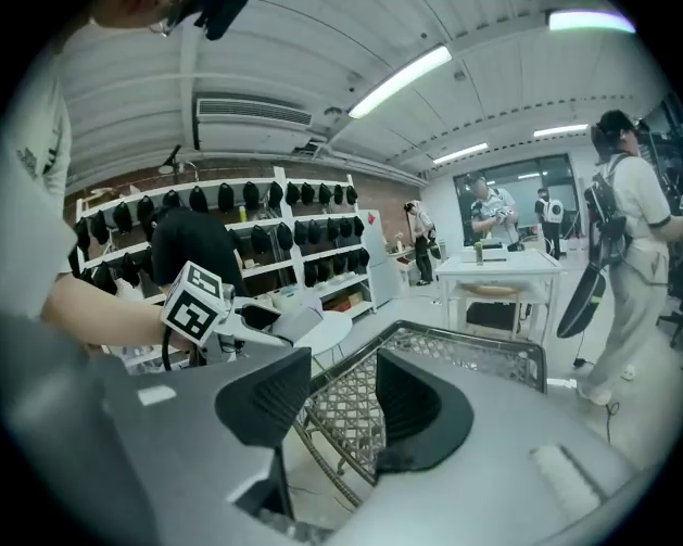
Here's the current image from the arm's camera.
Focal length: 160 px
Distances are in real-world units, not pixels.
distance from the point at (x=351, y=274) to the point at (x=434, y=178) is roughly 14 ft
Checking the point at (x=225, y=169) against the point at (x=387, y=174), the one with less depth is the point at (x=225, y=169).
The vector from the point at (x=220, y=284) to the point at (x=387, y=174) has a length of 13 ft.
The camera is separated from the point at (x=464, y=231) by 13 ft.
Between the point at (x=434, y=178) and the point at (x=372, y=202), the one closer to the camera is the point at (x=372, y=202).
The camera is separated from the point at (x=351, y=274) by 7 ft.
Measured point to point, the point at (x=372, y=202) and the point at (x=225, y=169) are 9 ft apart.
